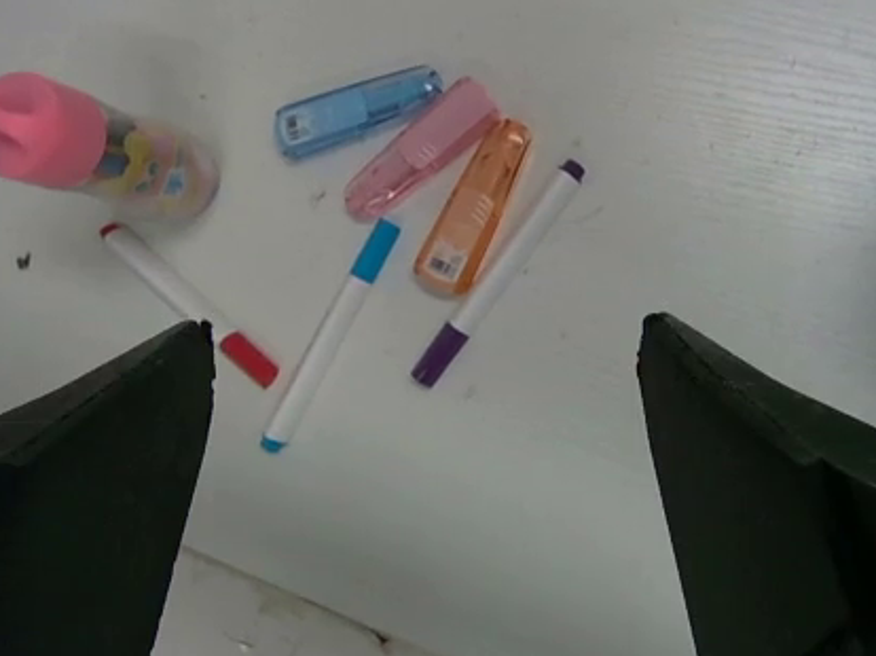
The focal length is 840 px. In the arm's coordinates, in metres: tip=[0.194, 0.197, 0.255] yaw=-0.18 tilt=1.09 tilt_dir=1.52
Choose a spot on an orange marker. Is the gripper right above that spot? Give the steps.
Orange marker: pixel (458, 242)
Where the gripper would land: (575, 372)
Offset right in the picture ≈ -0.049 m
Offset up in the picture ≈ 0.058 m
Picture right, in the arm's axes = (cos(yaw), sin(yaw)) = (cos(-0.18), sin(-0.18)) = (0.984, -0.179)
Picture up, in the arm's axes = (-sin(yaw), cos(yaw)) = (0.179, 0.984)
Move = offset right × picture right + offset up × picture up = -0.049 × (0.984, -0.179) + 0.058 × (0.179, 0.984) = (-0.038, 0.066) m
New position = tip + move = (0.194, 0.197) + (-0.038, 0.066) = (0.156, 0.263) m
Length of the move = √((-0.038)² + 0.066²) = 0.076 m
Lined up (within 0.02 m)? 0.076 ≥ 0.02, so no
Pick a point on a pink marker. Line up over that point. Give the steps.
Pink marker: pixel (462, 115)
Where the gripper would land: (575, 372)
Offset right in the picture ≈ -0.046 m
Offset up in the picture ≈ 0.118 m
Picture right, in the arm's axes = (cos(yaw), sin(yaw)) = (cos(-0.18), sin(-0.18)) = (0.984, -0.179)
Picture up, in the arm's axes = (-sin(yaw), cos(yaw)) = (0.179, 0.984)
Move = offset right × picture right + offset up × picture up = -0.046 × (0.984, -0.179) + 0.118 × (0.179, 0.984) = (-0.024, 0.124) m
New position = tip + move = (0.194, 0.197) + (-0.024, 0.124) = (0.170, 0.321) m
Length of the move = √((-0.024)² + 0.124²) = 0.126 m
Already lined up (within 0.02 m)? 0.126 ≥ 0.02, so no
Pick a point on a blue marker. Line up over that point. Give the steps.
Blue marker: pixel (331, 119)
Where the gripper would land: (575, 372)
Offset right in the picture ≈ -0.110 m
Offset up in the picture ≈ 0.120 m
Picture right, in the arm's axes = (cos(yaw), sin(yaw)) = (cos(-0.18), sin(-0.18)) = (0.984, -0.179)
Picture up, in the arm's axes = (-sin(yaw), cos(yaw)) = (0.179, 0.984)
Move = offset right × picture right + offset up × picture up = -0.110 × (0.984, -0.179) + 0.120 × (0.179, 0.984) = (-0.087, 0.138) m
New position = tip + move = (0.194, 0.197) + (-0.087, 0.138) = (0.107, 0.335) m
Length of the move = √((-0.087)² + 0.138²) = 0.163 m
Already lined up (within 0.02 m)? 0.163 ≥ 0.02, so no
